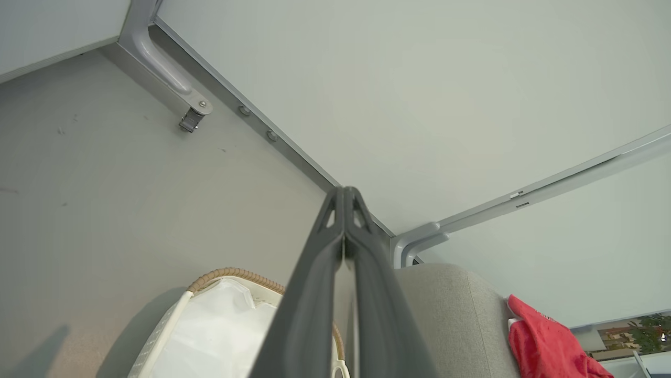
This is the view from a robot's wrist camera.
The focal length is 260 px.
* **sensor-to-spot at (615, 247) distance:** 83.3 cm
* **the spot at (101, 69) depth:** 53.1 cm
* **camera-to-spot at (289, 193) distance:** 79.4 cm
